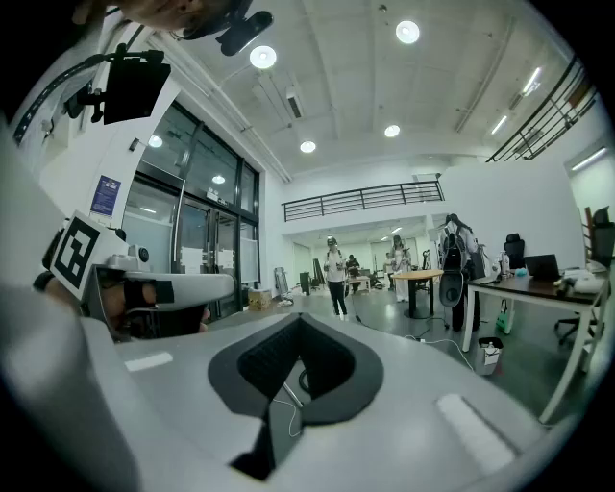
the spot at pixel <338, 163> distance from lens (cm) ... 531.4
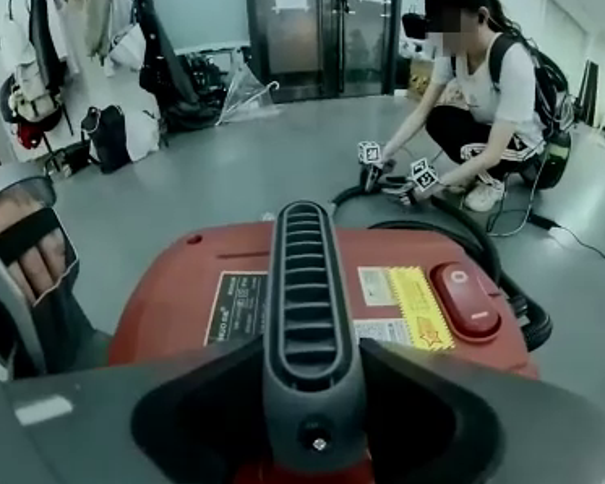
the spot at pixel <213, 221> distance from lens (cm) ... 100.8
